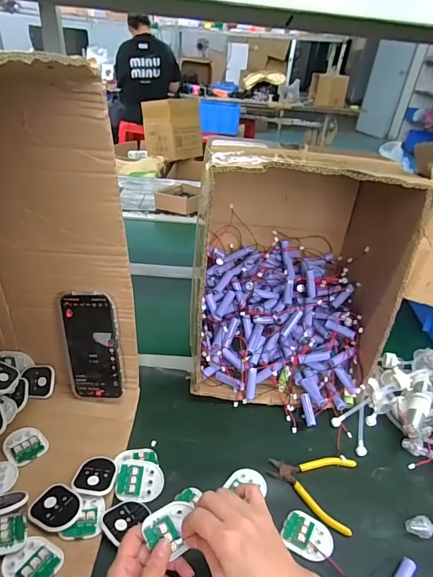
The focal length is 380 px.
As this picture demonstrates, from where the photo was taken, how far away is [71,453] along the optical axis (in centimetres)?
47.8

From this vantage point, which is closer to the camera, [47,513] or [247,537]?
[247,537]

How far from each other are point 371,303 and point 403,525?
1.035 feet

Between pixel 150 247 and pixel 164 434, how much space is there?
1028mm

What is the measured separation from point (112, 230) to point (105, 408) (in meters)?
0.262

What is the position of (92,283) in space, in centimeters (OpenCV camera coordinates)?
(-17.0, -0.3, 52.4)

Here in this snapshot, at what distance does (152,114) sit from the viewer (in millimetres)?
2299

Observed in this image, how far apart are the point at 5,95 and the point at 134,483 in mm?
446

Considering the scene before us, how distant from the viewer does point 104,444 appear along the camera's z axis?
499 millimetres

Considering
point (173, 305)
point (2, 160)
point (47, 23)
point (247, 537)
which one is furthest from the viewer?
point (47, 23)

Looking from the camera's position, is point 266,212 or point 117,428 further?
point 266,212

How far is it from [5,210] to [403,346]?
743mm

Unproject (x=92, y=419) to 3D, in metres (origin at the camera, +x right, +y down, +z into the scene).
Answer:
(-0.182, 0.194, 0.534)

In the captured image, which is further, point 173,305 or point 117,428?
point 173,305

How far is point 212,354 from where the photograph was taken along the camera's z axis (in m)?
0.612

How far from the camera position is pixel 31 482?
0.435 metres

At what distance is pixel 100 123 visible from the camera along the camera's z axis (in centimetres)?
41.5

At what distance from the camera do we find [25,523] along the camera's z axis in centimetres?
39.0

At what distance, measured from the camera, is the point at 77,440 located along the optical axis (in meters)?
0.500

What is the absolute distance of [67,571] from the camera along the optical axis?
0.355 m

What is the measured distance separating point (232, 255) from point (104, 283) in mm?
294

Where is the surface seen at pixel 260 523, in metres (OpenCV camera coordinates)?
(0.040, 0.221, 0.332)

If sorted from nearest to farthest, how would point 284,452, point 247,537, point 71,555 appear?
1. point 247,537
2. point 71,555
3. point 284,452
